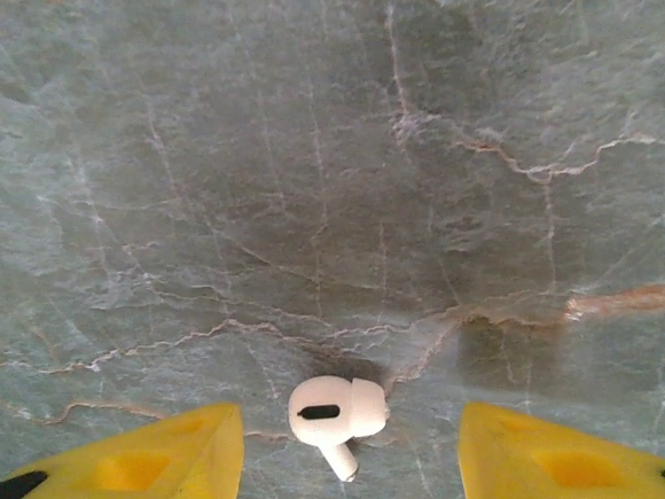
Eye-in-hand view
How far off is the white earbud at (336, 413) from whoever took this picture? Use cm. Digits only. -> 9.9
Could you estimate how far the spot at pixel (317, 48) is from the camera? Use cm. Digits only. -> 7.9
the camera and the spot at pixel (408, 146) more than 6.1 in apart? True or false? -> False.
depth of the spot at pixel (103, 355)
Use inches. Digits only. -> 4.9
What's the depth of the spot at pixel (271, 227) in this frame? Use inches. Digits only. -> 3.8
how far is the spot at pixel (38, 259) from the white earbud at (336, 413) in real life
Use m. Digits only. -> 0.085
